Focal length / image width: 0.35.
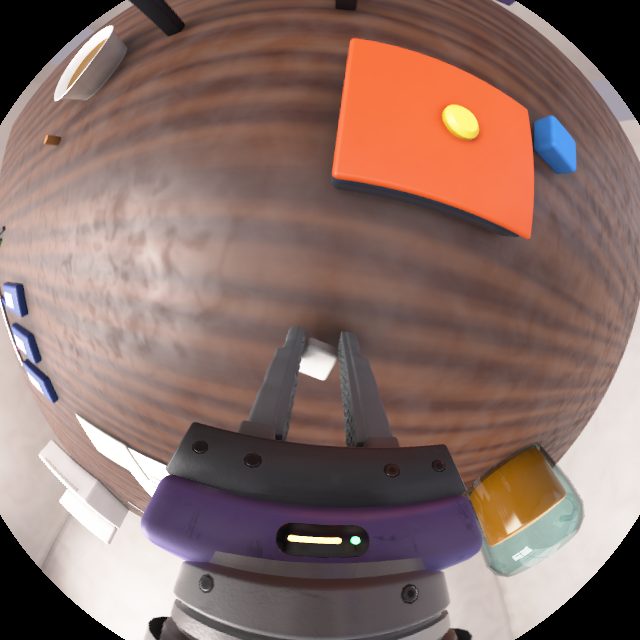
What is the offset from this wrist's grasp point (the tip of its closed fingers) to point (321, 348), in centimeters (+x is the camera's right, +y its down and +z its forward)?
(0.0, 0.5, -1.2)

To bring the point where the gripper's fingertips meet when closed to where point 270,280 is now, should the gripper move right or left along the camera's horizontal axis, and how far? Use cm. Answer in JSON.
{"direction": "left", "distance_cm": 4.0}

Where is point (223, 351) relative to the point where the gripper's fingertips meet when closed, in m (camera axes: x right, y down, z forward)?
(-0.091, 0.015, 0.027)

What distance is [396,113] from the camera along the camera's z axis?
0.301 feet

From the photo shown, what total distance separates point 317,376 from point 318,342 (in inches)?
0.98

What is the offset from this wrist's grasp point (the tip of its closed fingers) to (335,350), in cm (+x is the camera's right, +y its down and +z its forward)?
(1.0, 0.8, -0.6)

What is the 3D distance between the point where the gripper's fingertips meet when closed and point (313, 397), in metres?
0.07

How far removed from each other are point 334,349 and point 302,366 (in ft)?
0.09

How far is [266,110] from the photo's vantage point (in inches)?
4.76

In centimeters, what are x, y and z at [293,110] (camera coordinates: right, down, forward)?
(-2.1, -16.3, 12.1)

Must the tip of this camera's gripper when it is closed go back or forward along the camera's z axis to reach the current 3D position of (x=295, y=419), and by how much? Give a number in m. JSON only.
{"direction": "forward", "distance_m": 0.054}

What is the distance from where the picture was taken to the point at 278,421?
77 millimetres

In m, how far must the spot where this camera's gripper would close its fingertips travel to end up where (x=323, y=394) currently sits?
0.07

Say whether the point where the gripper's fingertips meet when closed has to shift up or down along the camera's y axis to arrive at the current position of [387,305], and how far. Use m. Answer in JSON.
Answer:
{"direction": "up", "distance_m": 0.026}

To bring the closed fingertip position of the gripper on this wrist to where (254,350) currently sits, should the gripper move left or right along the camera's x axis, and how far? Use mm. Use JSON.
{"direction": "left", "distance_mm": 60}

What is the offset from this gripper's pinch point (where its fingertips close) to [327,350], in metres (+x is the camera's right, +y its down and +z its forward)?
(0.004, 0.007, -0.011)

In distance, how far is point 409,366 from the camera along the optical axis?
19.6 cm

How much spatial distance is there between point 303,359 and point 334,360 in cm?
2.2

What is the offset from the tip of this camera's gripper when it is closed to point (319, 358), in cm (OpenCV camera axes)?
(-0.2, 1.2, -1.3)

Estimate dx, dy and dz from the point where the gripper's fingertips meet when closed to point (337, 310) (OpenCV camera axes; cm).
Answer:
(1.2, -2.2, 1.1)
